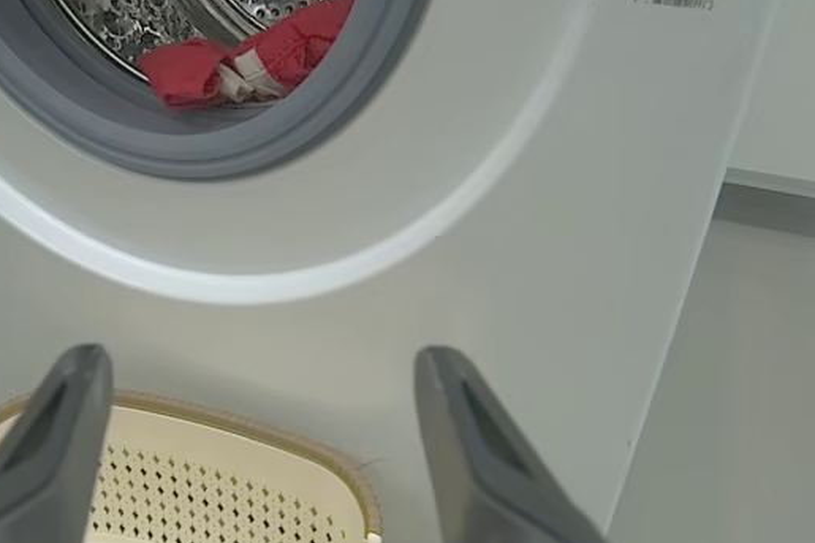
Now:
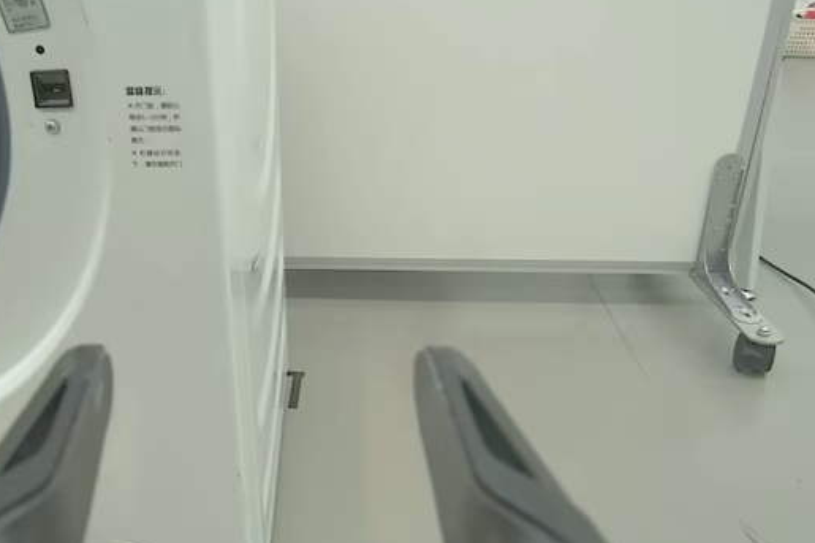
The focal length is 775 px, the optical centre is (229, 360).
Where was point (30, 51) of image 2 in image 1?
out of view
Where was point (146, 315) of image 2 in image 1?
[574, 213]
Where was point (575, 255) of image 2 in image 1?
out of view
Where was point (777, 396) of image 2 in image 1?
out of view
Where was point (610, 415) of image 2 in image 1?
out of view
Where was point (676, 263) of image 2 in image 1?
out of view
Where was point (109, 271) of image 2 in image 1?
[543, 145]
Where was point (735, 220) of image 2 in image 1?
out of view
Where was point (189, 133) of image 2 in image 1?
out of view
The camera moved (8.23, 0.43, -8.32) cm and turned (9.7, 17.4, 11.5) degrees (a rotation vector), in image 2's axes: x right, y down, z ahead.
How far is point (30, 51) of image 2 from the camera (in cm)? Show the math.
Match in image 1: out of view, so can't triangulate
Depth ≈ 40.9 cm
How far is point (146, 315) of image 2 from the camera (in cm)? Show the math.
Match in image 1: (574, 213)
Lens distortion: small
Corrected for the turn = (574, 213) rotated by (-9.7, -17.4, -11.5) degrees = (296, 315)
Parallax in x = 296 - 146 = 150 px
Pixels from centre = 296 - 229 = 67 px
Depth = (focal length × move right - pixels from centre × move ahead) / parallax = (775 × 8.23 - 67 × (-8.32)) / 150 = (6378.25 - (-557.44)) / 150 = 6935.69 / 150 = 46.2 cm
